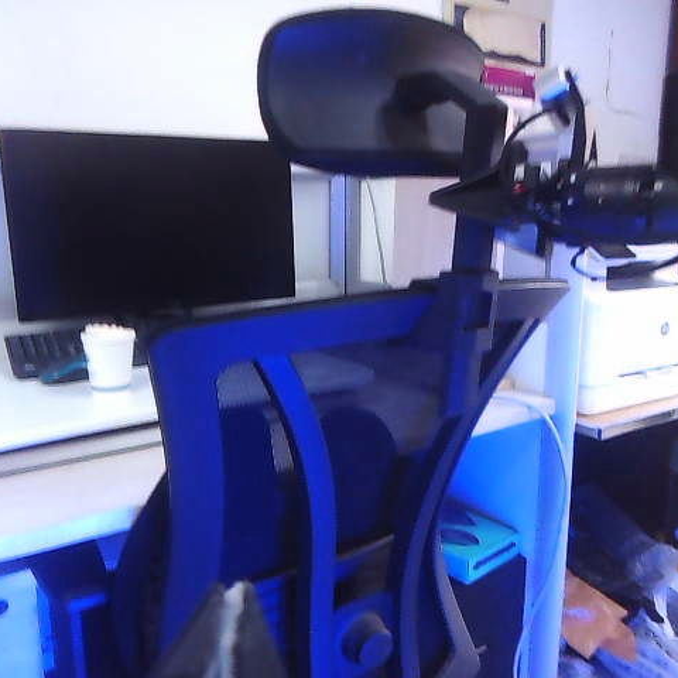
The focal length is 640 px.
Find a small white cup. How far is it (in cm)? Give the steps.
Location: (109, 355)
Edges: (108, 324), (108, 389)
Span in the image = 389 − 324 = 65 px
Physical span ≈ 9.6 cm
Distance = focal length × physical span ÷ span in the image = 640 × 9.6 ÷ 65 = 94.5 cm
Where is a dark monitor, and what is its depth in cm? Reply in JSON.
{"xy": [146, 221], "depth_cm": 121.4}
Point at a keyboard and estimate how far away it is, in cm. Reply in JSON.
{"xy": [45, 349], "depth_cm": 111.0}
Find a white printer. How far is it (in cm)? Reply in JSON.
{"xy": [653, 339], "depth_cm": 127.2}
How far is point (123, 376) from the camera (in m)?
0.95
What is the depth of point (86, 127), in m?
1.24
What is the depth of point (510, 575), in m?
1.16
